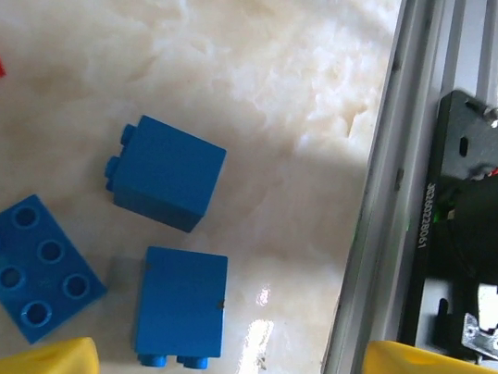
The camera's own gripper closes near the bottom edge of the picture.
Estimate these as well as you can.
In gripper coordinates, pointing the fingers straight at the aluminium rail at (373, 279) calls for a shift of 0.079 m to the right and 0.043 m down.
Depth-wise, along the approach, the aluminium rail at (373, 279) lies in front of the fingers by 0.099 m.
